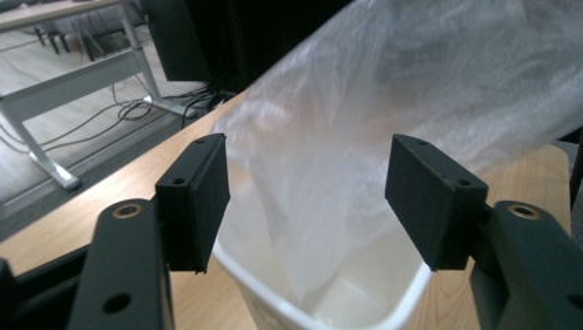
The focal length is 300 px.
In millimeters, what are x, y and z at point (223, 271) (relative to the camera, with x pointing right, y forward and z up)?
(-76, 334, -119)

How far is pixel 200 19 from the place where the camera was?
1.65 m

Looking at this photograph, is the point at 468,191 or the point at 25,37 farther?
the point at 25,37

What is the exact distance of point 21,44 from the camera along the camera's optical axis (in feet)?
10.56

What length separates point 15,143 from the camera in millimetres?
1738

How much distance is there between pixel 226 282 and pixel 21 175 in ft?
5.93

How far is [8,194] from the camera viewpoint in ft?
4.69

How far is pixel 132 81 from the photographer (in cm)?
228.4

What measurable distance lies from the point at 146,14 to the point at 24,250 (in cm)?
177.4

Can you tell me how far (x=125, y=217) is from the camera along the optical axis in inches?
2.73

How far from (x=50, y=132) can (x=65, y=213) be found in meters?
1.88

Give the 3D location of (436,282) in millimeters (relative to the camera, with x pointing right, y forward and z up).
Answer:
(149, 305, -121)

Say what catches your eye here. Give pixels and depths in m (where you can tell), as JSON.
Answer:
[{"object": "bin", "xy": [358, 303], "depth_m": 0.296}, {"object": "bag", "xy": [358, 138]}]

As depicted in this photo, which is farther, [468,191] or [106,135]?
[106,135]

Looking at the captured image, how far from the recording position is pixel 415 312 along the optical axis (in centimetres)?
28.3

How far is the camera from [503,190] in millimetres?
394

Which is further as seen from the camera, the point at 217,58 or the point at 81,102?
the point at 81,102

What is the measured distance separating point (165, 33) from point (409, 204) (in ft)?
6.68
